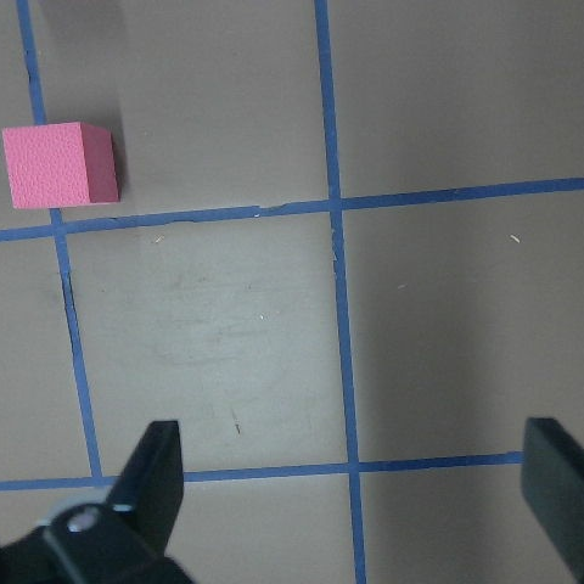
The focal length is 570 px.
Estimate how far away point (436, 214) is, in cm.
47.3
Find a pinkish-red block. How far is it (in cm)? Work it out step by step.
Pixel: (59, 164)
Opposite edges: (7, 170), (114, 160)
Span in the image = sqrt((114 - 7)**2 + (170 - 160)**2) = 107 px
True span ~ 8.0 cm
Depth = focal length * true span / span in the image = 570 * 8.0 / 107 = 42.6 cm
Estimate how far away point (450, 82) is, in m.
0.45
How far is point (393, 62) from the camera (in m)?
0.45
